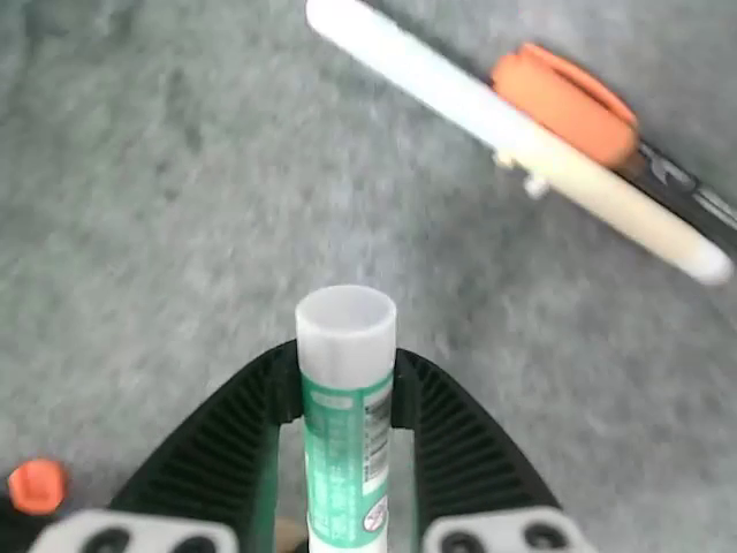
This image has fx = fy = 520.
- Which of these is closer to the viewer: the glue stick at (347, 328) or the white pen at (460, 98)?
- The glue stick is in front.
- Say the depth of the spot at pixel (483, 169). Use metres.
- It's about 0.154 metres away.
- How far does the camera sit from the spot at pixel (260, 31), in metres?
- 0.139 metres.
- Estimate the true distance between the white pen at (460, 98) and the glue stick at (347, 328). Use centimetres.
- Approximately 7.2 centimetres.
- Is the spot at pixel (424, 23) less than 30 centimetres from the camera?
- yep
